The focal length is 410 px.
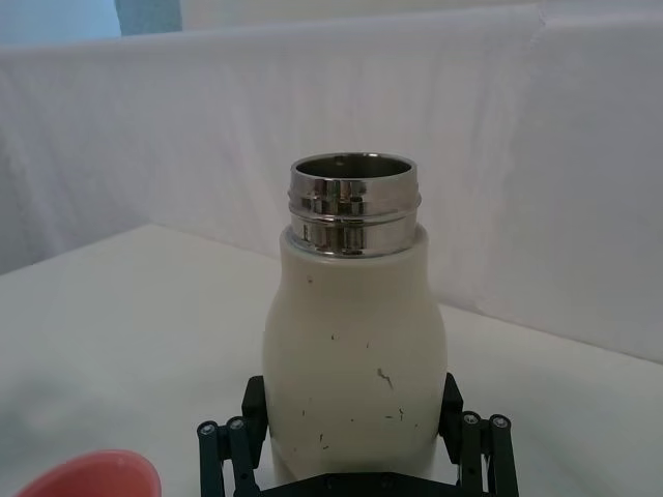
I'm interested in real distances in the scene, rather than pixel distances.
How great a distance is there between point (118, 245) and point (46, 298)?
171 mm

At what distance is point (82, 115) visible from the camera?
0.71m

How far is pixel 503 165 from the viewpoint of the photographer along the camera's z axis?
37.9cm

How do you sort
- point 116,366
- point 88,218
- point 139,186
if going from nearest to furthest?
point 116,366, point 139,186, point 88,218

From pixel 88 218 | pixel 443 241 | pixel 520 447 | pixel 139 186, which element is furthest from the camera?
pixel 88 218

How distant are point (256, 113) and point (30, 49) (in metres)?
0.50

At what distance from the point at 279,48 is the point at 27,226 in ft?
2.58

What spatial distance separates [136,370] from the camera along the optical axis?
1.262ft

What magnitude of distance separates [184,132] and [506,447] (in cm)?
58.2

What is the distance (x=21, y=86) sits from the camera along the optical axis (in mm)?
764

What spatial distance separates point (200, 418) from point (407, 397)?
0.823ft

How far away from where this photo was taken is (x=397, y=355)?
0.428 feet

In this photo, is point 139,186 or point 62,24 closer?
point 139,186

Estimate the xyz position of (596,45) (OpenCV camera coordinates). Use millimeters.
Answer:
(201, -162, 311)

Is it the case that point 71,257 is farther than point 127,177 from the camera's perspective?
No

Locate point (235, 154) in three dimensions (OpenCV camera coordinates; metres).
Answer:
(-0.135, -0.137, 0.555)

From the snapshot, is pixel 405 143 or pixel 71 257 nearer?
pixel 405 143

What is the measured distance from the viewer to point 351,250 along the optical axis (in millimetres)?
121

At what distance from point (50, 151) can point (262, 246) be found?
1.788 ft

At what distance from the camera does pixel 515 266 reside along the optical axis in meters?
0.41

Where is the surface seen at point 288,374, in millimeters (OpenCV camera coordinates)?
(-16, 40, 137)

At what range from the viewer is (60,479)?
0.19 metres

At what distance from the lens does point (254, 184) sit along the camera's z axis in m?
0.56
